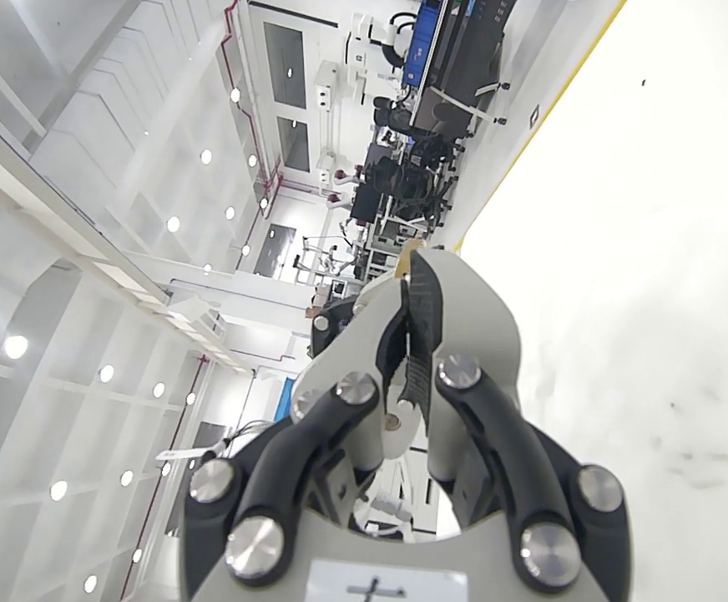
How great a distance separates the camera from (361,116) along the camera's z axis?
4875 mm

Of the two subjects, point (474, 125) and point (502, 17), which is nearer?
point (502, 17)

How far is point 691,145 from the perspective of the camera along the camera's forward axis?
19.9 centimetres

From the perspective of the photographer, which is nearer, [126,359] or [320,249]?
[126,359]

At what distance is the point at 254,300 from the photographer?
471.2 centimetres

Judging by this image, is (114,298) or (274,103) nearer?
(114,298)

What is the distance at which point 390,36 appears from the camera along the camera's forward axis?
3.580 meters

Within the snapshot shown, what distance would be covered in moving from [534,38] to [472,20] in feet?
1.475

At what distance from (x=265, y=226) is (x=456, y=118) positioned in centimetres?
329.9

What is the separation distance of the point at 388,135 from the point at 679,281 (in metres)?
4.439

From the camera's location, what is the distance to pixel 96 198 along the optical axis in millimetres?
3322

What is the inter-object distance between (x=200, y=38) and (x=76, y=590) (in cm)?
598.3

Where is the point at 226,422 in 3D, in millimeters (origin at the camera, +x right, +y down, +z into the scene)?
(-1873, 1656, 5768)

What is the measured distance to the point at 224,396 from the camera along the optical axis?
19.257ft

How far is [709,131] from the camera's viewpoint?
0.616 ft

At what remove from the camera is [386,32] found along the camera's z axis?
3632 millimetres

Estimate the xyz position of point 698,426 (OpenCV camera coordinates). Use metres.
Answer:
(0.149, 0.056, 0.171)
